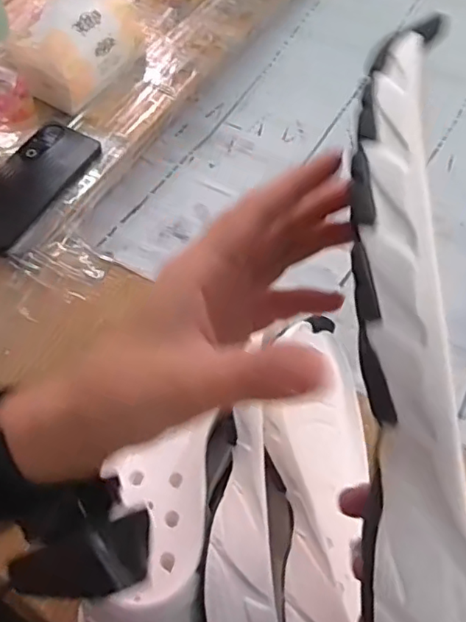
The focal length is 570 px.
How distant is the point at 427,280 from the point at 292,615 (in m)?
0.266

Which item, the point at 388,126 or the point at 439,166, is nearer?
the point at 388,126

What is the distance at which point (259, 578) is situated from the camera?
1.170ft

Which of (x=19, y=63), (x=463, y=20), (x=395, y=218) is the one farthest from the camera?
(x=463, y=20)

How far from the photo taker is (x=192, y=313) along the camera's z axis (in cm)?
21.2

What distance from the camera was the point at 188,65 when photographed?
2.232 feet

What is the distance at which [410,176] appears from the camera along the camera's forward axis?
17.1 centimetres

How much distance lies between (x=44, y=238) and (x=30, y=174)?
0.288 ft

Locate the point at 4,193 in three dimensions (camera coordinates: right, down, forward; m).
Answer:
(-0.242, -0.127, 0.585)

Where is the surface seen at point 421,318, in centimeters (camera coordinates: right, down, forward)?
(5.6, 0.1, 17.6)

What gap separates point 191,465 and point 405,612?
227mm

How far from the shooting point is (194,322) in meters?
0.211

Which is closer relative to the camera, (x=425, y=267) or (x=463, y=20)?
(x=425, y=267)

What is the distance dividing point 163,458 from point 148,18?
61.4 centimetres

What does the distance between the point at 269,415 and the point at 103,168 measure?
346 mm

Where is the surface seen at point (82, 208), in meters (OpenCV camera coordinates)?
(-0.161, -0.111, 0.592)

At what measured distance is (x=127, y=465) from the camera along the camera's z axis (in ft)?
1.371

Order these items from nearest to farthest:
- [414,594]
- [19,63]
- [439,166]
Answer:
1. [414,594]
2. [19,63]
3. [439,166]

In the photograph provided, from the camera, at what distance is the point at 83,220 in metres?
0.591

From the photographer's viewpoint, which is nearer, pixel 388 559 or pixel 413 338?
pixel 413 338

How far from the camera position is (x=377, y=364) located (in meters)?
0.188

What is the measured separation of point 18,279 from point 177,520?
0.279 m

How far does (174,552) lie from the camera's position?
38.6 centimetres
